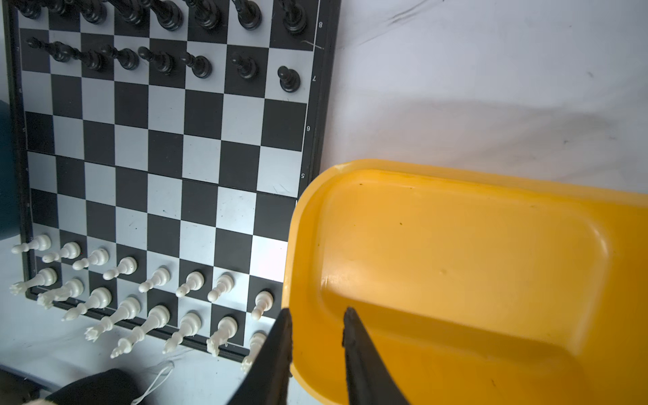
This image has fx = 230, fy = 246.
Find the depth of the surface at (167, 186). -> 20.7 cm
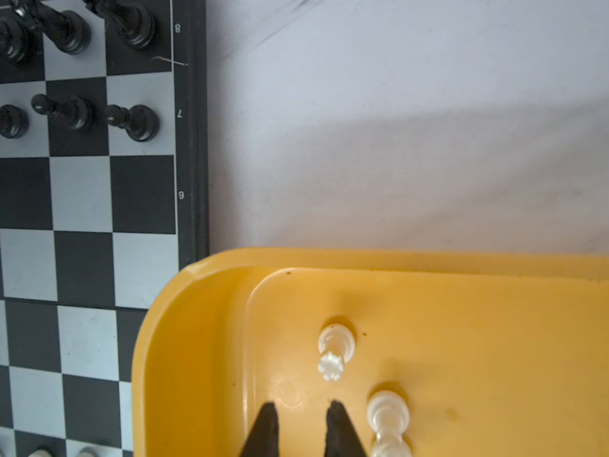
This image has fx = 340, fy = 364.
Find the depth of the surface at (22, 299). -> 18.5 cm
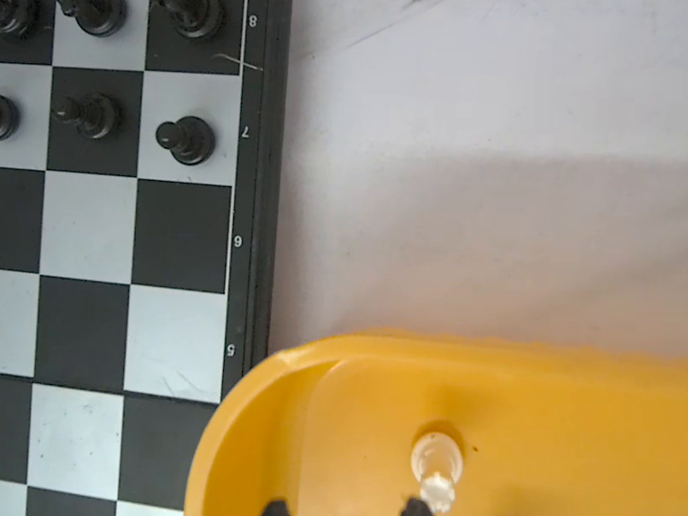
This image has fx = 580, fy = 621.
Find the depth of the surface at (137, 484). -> 21.1 cm
